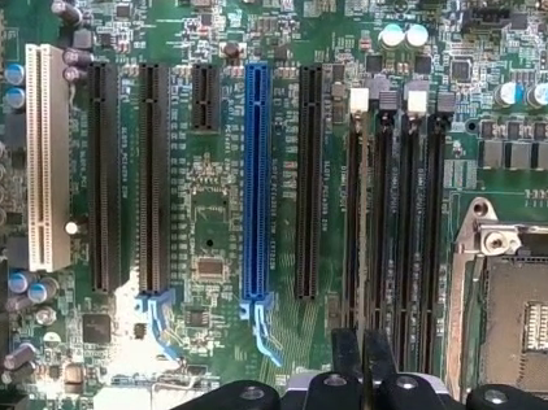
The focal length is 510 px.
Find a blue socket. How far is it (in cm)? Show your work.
Location: (256, 184)
Opposite edges: (255, 301), (258, 63)
Size in pixels = √((258 - 255)² + (301 - 63)²) = 238 px
Actual size ≈ 9.0 cm
Depth = focal length · actual size / size in pixels = 510 · 9.0 / 238 = 19.3 cm
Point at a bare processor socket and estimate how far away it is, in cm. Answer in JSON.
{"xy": [543, 319], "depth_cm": 20.3}
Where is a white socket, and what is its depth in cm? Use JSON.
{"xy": [47, 158], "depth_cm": 18.9}
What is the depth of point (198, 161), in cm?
20.2
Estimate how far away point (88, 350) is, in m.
0.210
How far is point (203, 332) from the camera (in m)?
0.208
